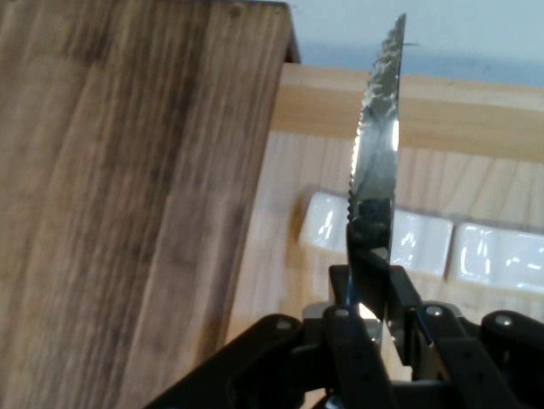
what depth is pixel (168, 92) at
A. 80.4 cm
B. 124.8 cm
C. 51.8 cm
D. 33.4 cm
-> D.
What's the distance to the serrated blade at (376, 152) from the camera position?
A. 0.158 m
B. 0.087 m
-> A.
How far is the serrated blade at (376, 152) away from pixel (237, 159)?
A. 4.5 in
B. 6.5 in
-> B.
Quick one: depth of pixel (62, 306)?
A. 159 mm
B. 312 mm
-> B.
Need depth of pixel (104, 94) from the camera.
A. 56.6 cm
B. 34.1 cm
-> B.
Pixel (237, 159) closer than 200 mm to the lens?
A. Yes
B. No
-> B.
